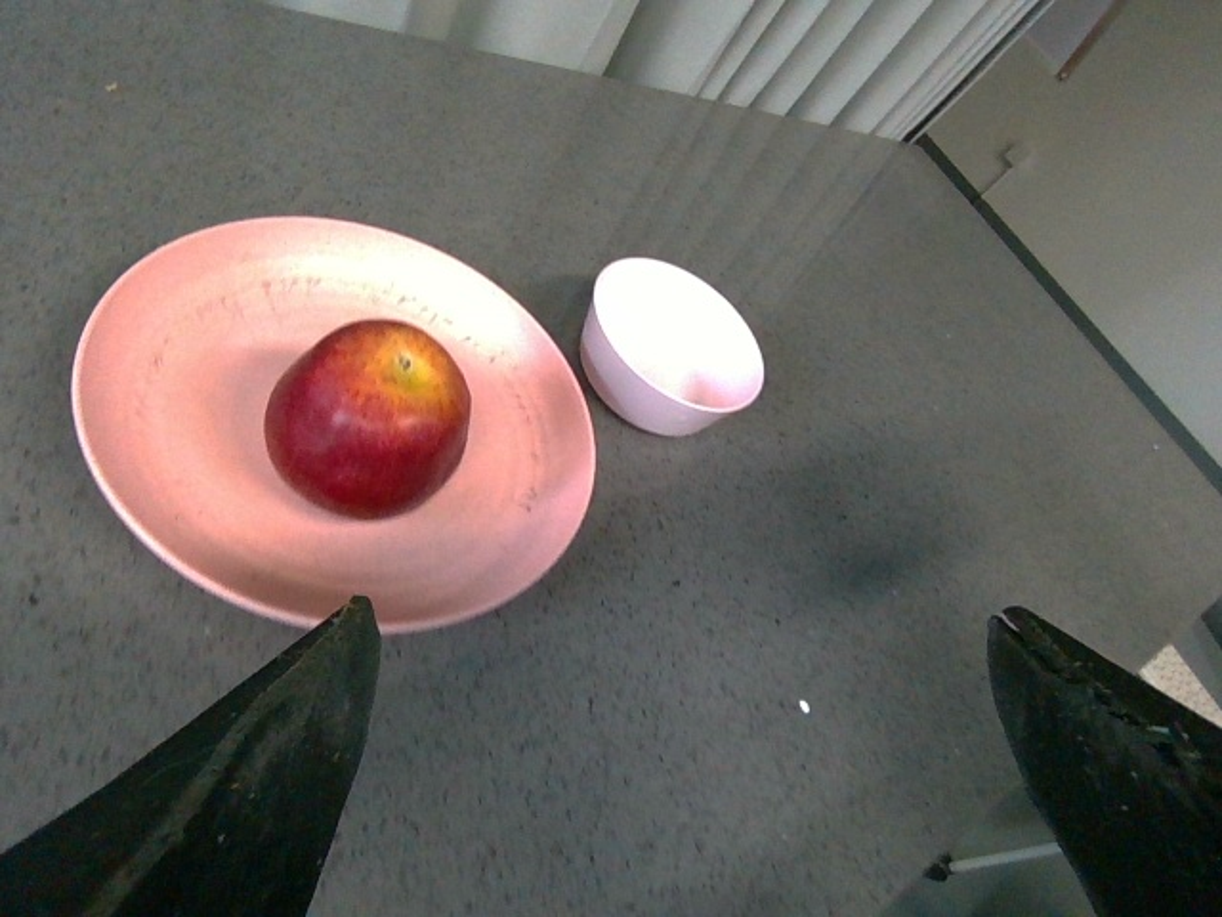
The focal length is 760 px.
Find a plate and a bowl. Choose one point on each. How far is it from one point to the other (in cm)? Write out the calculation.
Plate: at (184, 348), depth ≈ 33.5 cm
Bowl: at (673, 358), depth ≈ 50.5 cm
Offset in the image plane ≈ 23.1 cm
Depth offset = 50.5 − 33.5 = 17.0 cm
Straight-line distance = √(offset in the image plane² + depth offset²) = √(23.1² + 17.0²) = 28.7 cm
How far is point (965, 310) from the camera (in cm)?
80.0
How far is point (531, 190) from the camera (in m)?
0.545
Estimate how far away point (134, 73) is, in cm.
42.3
